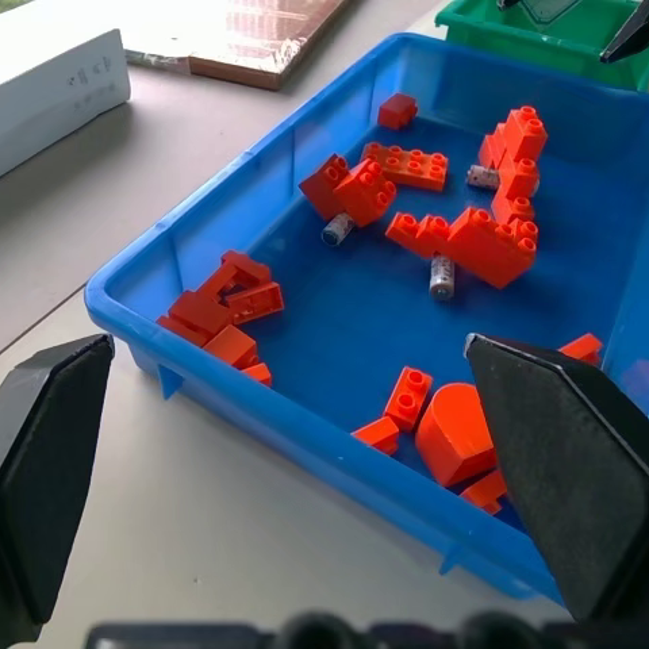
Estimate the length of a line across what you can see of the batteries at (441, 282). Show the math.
Real size: about 2.5 cm
Edges: (440, 300), (443, 257)
Size in pixels = sqrt((443 - 440)^2 + (300 - 257)^2) = 43 px
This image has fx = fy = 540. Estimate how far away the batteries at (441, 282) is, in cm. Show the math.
Distance from the camera = focal length * real size / size in pixels = 540 * 2.5 / 43 = 31.4 cm
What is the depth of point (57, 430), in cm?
7.5
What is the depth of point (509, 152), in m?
0.334
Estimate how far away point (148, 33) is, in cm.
49.7
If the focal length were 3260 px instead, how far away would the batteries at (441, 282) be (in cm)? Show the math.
Distance from the camera = focal length * real size / size in pixels = 3260 * 2.5 / 43 = 189.5 cm
